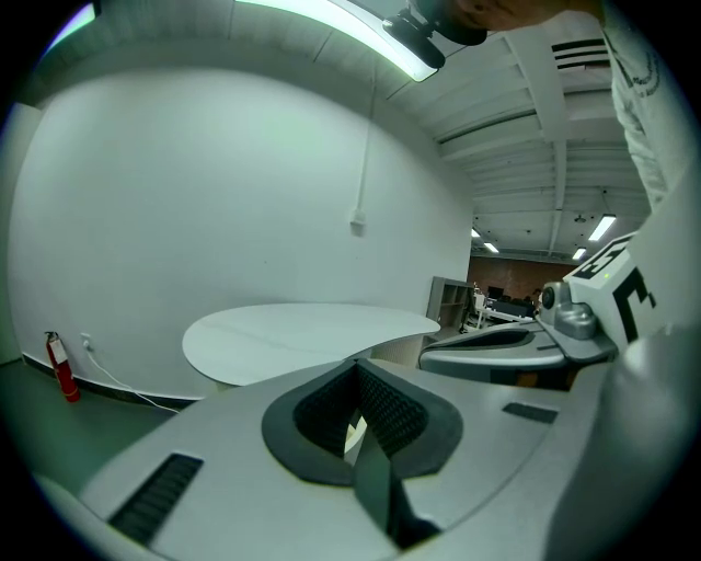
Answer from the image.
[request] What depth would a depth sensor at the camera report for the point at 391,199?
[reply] 1143 mm
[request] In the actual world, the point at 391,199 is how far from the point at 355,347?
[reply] 1073 mm
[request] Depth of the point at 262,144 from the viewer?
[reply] 670 mm
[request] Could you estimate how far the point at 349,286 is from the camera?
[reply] 1073 mm
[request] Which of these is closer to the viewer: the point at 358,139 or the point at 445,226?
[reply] the point at 358,139
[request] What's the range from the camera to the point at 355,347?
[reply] 509 mm
